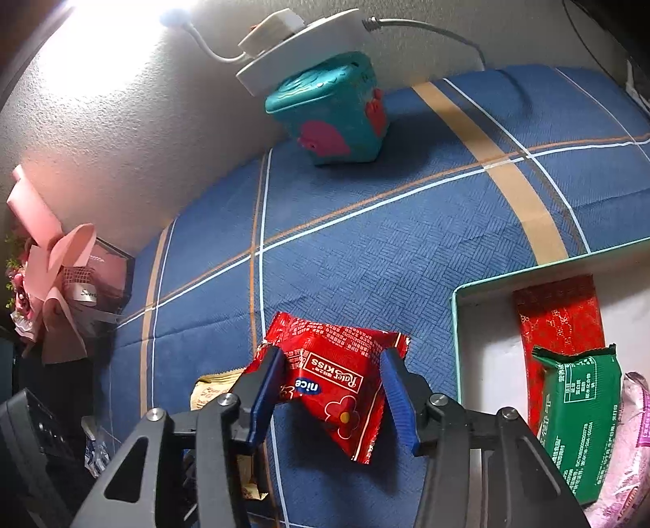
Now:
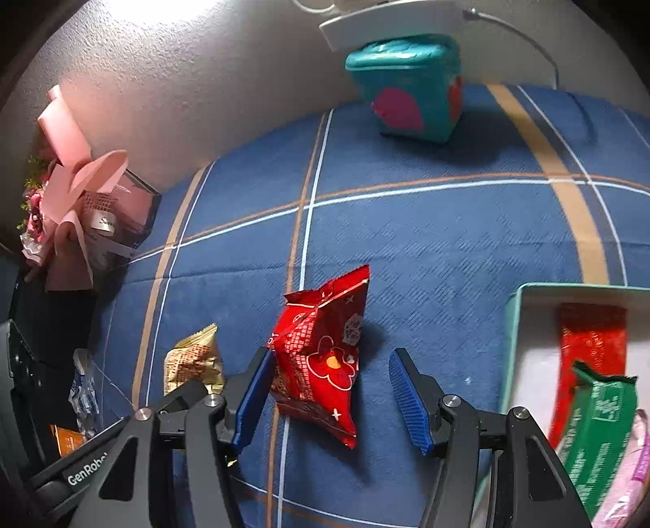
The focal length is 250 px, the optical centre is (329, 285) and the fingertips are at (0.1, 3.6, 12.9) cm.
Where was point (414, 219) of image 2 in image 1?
[353, 243]
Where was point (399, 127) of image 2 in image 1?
[328, 156]
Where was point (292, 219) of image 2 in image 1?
[247, 266]
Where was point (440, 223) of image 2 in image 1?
[378, 242]
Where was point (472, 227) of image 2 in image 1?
[409, 238]
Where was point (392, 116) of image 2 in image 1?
[319, 147]
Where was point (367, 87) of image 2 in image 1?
[291, 124]
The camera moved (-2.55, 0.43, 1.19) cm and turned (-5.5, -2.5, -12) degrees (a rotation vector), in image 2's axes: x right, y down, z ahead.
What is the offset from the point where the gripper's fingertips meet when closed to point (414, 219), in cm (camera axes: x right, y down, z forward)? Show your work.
In image 1: (353, 243)
Lens distortion: too large to triangulate
Depth ≈ 15.6 cm
Right of the camera ≈ 5.7 cm
Down from the camera ≈ -4.5 cm
From the fingertips = (right, down, depth) - fingertips = (5.7, -4.5, 15.6) - (0.1, 3.6, 12.9) = (5.6, -8.1, 2.7) cm
If I closed now, would that point be between the fingertips? no
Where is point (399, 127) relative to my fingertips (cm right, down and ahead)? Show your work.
In image 1: (328, 156)
Lens distortion: too large to triangulate
Depth ≈ 17.6 cm
Right of the camera ≈ 6.0 cm
Down from the camera ≈ -13.5 cm
From the fingertips = (right, down, depth) - fingertips = (6.0, -13.5, 17.6) - (0.1, 3.6, 12.9) = (5.9, -17.1, 4.7) cm
If I closed now, would that point be between the fingertips? no
